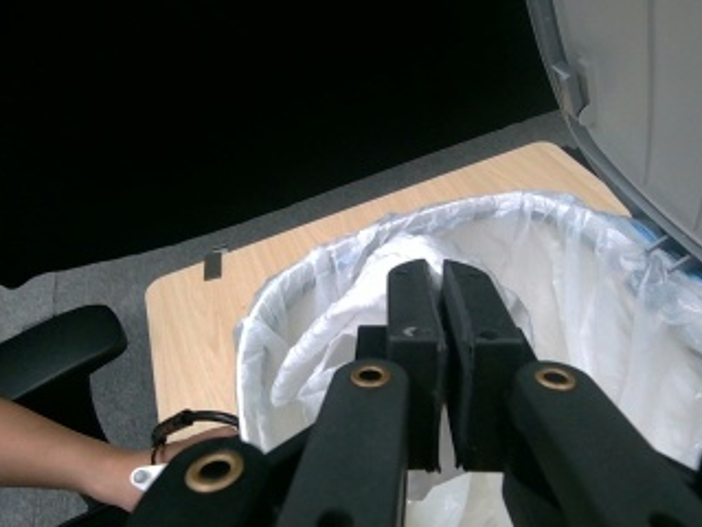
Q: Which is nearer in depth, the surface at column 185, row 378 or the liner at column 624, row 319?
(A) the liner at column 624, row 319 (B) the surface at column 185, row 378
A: A
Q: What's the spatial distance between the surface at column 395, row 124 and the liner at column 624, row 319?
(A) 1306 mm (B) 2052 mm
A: A
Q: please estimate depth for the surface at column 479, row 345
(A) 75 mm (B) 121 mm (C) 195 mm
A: A
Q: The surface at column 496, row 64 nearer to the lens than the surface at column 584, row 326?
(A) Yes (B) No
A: B
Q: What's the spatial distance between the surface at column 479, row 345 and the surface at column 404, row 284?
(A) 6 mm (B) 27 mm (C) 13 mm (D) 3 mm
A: B
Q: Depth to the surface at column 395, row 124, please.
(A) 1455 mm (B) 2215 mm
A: A
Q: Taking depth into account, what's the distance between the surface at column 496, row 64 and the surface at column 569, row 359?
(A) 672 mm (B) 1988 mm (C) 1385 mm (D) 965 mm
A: C
